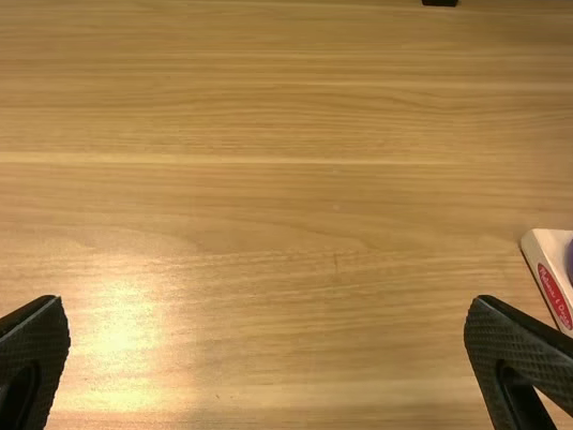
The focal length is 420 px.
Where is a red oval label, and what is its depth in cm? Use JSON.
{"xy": [557, 301], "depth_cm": 22.8}
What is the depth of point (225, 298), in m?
0.229
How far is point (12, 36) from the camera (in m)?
0.423
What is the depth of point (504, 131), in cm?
35.5
